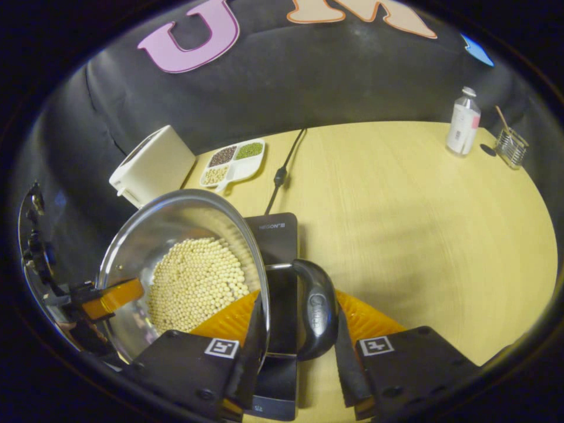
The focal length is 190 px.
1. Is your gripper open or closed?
It's open
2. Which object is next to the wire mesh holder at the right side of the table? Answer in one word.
Bottle
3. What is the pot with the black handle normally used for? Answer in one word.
Cooking
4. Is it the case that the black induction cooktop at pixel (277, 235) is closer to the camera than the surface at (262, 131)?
Yes.
